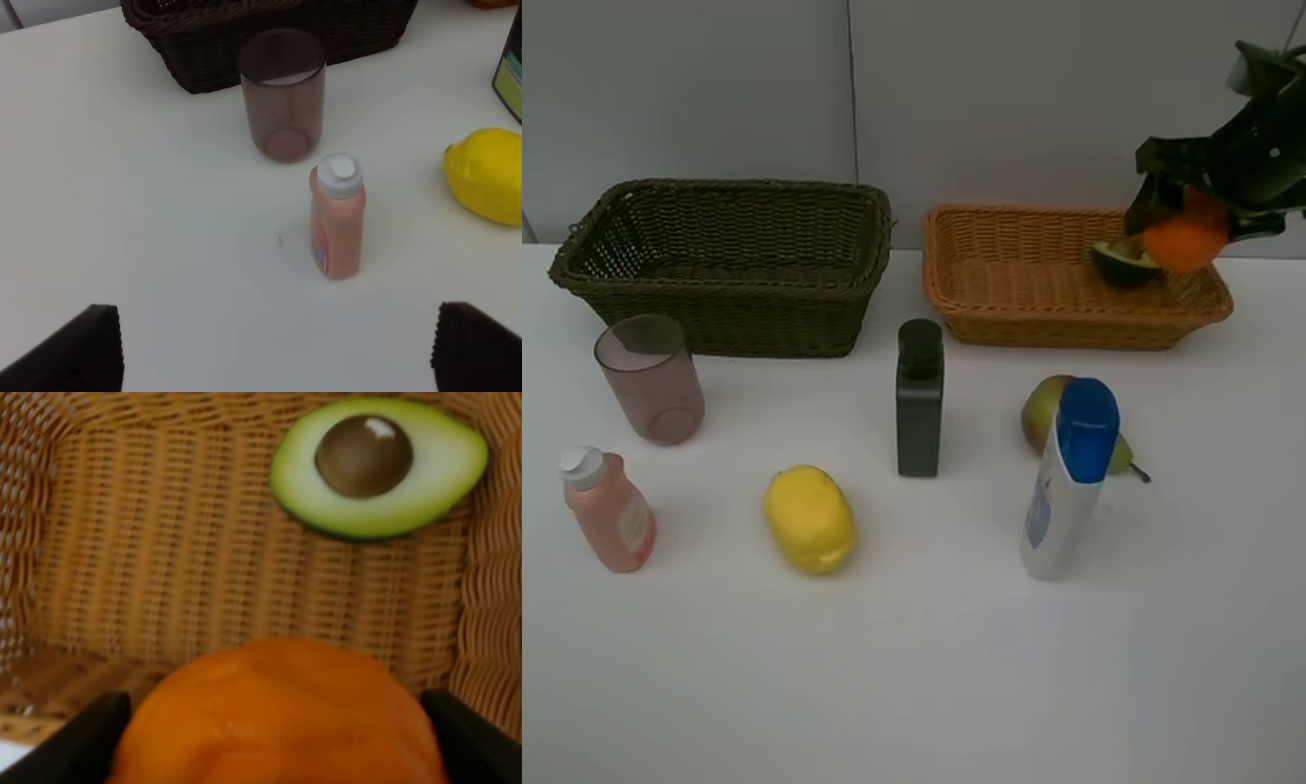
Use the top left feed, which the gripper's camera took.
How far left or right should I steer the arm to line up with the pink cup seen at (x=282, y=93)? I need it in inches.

right 0.6 inches

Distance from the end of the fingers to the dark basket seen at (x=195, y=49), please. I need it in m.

approx. 0.343 metres

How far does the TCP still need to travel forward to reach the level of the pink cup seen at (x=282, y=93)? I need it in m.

approx. 0.231 metres

